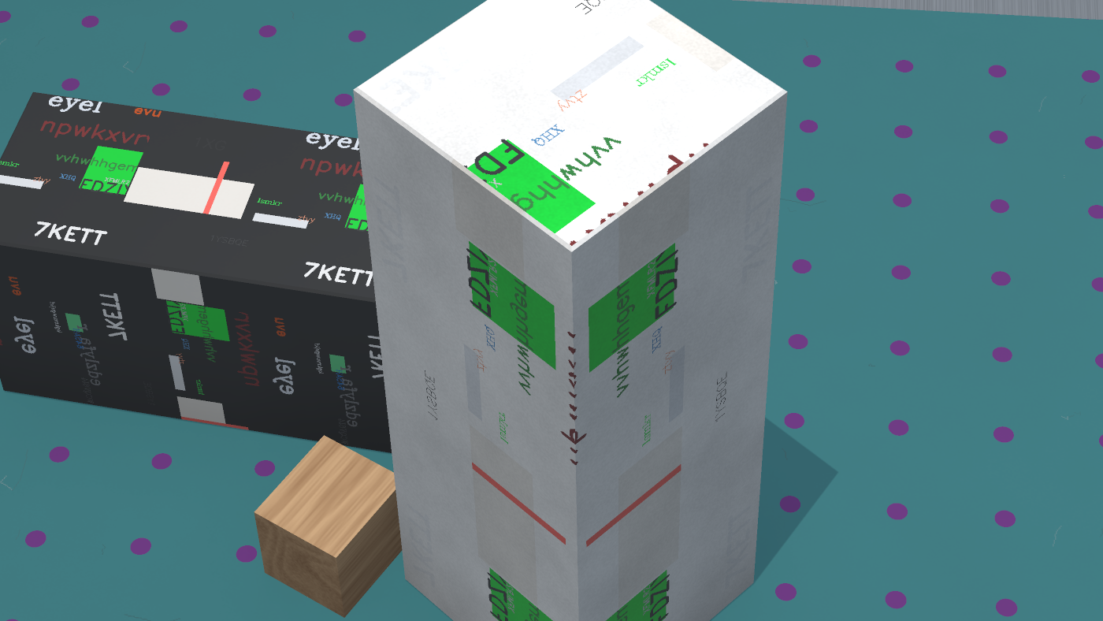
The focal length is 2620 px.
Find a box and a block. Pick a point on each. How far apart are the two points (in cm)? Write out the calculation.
Box: pixel (190, 270), depth ≈ 77.8 cm
Block: pixel (331, 526), depth ≈ 76.8 cm
Offset across the image ≈ 8.7 cm
Depth offset = 77.8 - 76.8 = 1.0 cm
Straight-line distance = √(offset across the image² + depth offset²) = √(8.7² + 1.0²) = 8.8 cm
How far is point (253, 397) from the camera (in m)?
0.817
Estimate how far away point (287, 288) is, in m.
0.773
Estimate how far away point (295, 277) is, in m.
0.775
